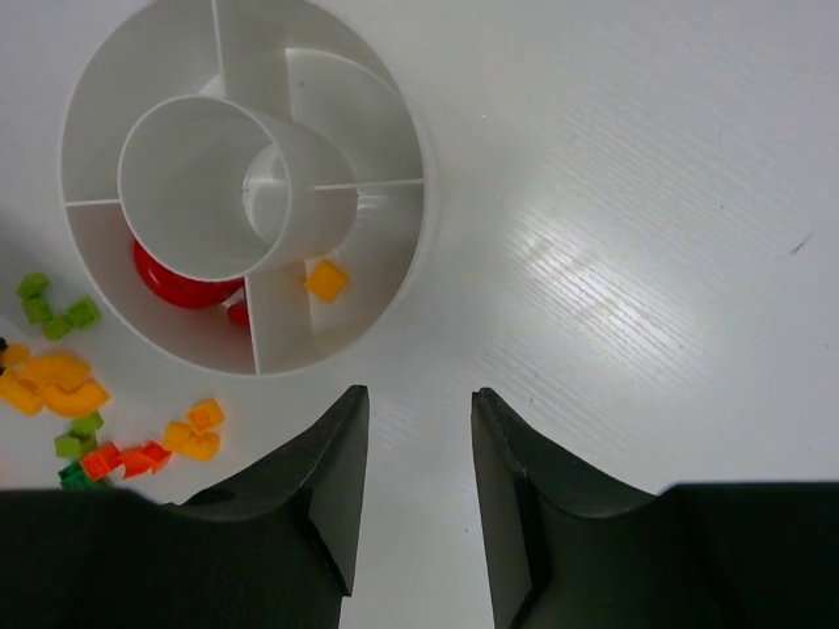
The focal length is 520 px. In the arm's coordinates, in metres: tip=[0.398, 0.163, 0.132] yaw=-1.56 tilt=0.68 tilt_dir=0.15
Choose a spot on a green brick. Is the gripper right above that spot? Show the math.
Green brick: pixel (33, 282)
Spot straight below the gripper: (451, 311)
Offset right in the picture ≈ -0.250 m
Offset up in the picture ≈ 0.017 m
Picture right, in the arm's axes = (cos(yaw), sin(yaw)) = (cos(-1.56), sin(-1.56)) = (0.011, -1.000)
Picture up, in the arm's axes = (-sin(yaw), cos(yaw)) = (1.000, 0.011)
Move = offset right · picture right + offset up · picture up = -0.250 · (0.011, -1.000) + 0.017 · (1.000, 0.011) = (0.014, 0.250) m
Target = tip + move = (0.398, 0.163) + (0.014, 0.250) = (0.412, 0.413) m
Distance to move = √(0.014² + 0.250²) = 0.250 m
Lined up (within 0.02 m)? 0.250 ≥ 0.02, so no
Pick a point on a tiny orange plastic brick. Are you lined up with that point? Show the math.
Tiny orange plastic brick: pixel (80, 402)
Spot straight below the gripper: (451, 311)
Offset right in the picture ≈ -0.233 m
Offset up in the picture ≈ -0.059 m
Picture right, in the arm's axes = (cos(yaw), sin(yaw)) = (cos(-1.56), sin(-1.56)) = (0.011, -1.000)
Picture up, in the arm's axes = (-sin(yaw), cos(yaw)) = (1.000, 0.011)
Move = offset right · picture right + offset up · picture up = -0.233 · (0.011, -1.000) + (-0.059) · (1.000, 0.011) = (-0.062, 0.232) m
Target = tip + move = (0.398, 0.163) + (-0.062, 0.232) = (0.336, 0.395) m
Distance to move = √((-0.062)² + 0.232²) = 0.240 m
Lined up (within 0.02 m)? 0.240 ≥ 0.02, so no
